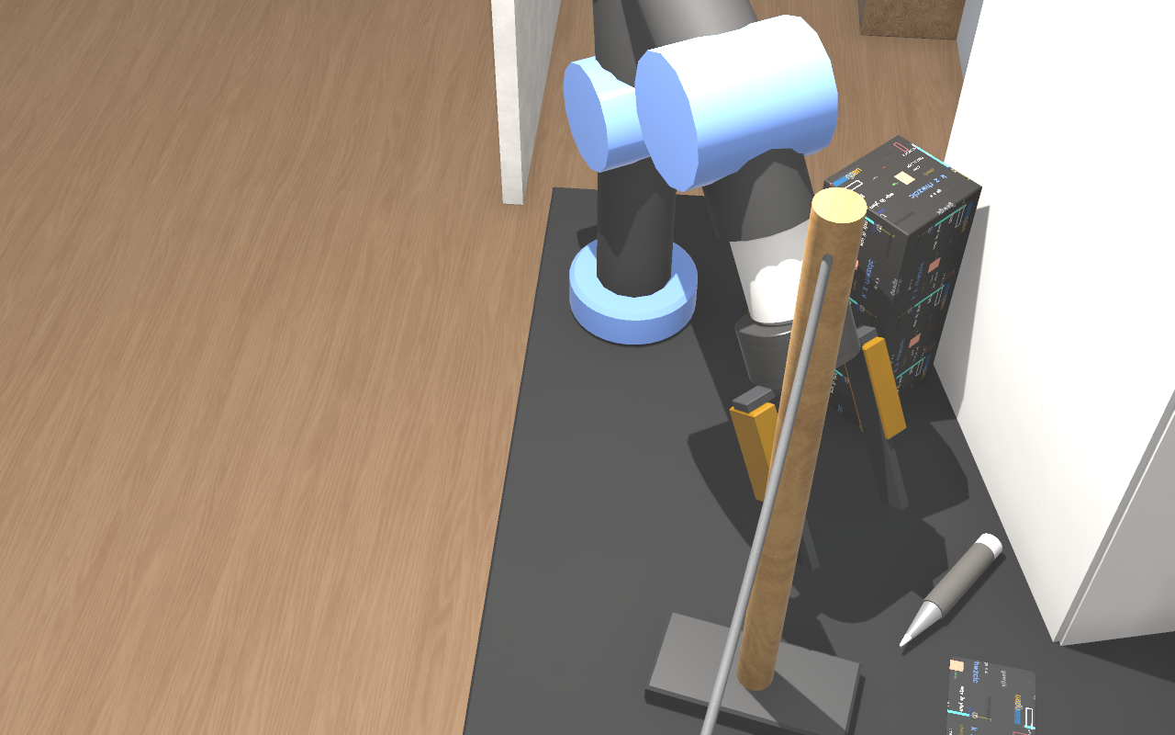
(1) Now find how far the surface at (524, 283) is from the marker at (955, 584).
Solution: 120.9 cm.
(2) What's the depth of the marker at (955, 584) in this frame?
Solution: 90.2 cm.
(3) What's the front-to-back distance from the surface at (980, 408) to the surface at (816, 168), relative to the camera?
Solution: 124.1 cm.
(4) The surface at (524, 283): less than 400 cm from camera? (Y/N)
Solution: Y.
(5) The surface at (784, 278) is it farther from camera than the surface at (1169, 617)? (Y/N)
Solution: N.
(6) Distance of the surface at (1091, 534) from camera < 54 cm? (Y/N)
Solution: N.
